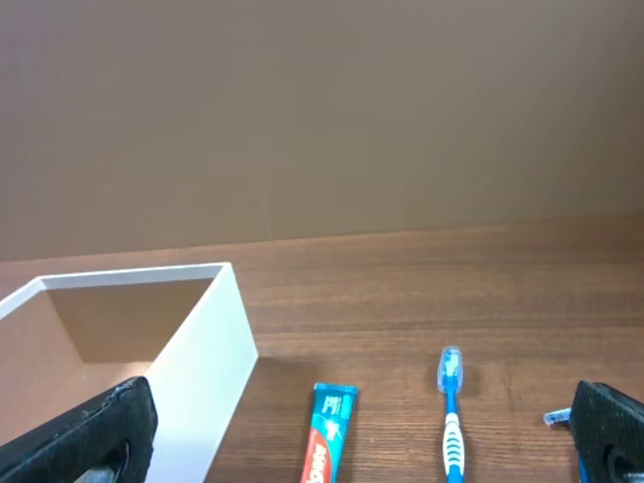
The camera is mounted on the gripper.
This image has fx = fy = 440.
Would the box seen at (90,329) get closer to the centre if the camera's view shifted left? yes
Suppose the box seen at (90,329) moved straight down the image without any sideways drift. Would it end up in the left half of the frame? yes
